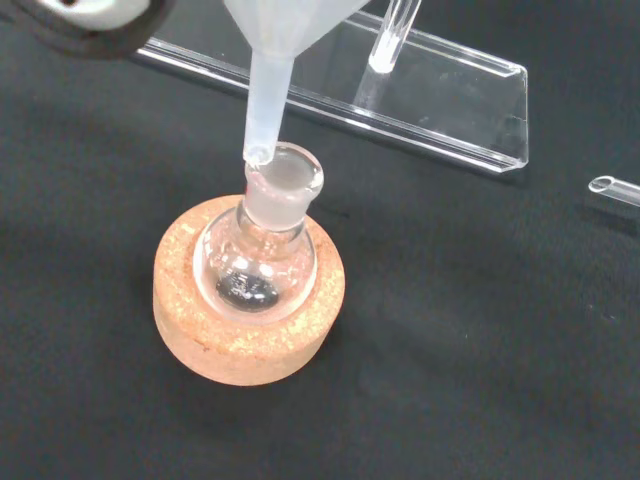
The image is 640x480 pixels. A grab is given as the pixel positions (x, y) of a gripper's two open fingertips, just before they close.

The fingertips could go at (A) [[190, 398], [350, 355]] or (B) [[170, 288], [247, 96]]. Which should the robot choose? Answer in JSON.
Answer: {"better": "B", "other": "slips"}

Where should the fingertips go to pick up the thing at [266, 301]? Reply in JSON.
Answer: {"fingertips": [[202, 178], [340, 222]]}

